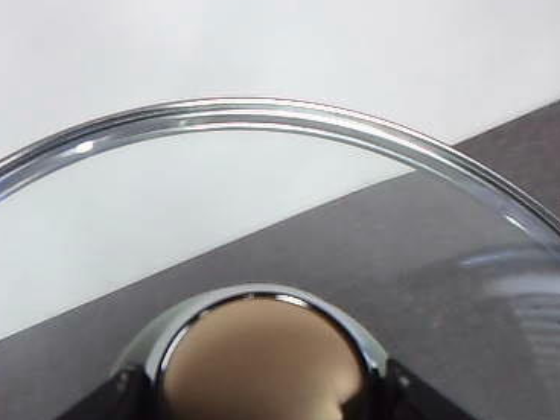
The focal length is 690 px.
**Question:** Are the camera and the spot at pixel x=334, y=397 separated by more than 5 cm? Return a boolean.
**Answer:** true

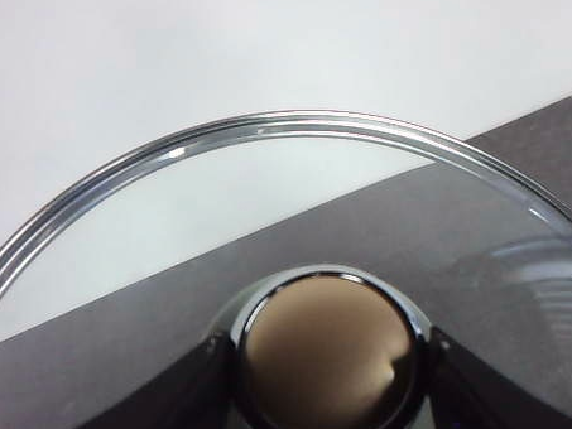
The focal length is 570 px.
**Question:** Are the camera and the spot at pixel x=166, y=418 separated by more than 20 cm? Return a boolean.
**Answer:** false

